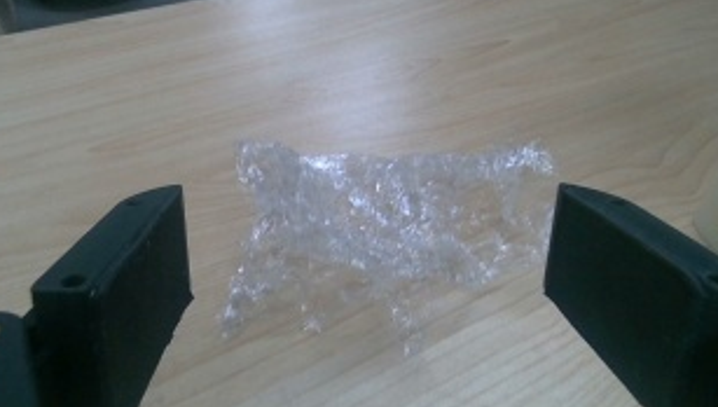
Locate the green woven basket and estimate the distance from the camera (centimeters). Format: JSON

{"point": null, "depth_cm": null}

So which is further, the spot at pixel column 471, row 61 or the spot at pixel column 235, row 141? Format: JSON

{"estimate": "spot at pixel column 471, row 61"}

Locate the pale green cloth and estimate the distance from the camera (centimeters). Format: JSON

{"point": null, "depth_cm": null}

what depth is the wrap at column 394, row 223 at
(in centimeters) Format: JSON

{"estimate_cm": 26.6}

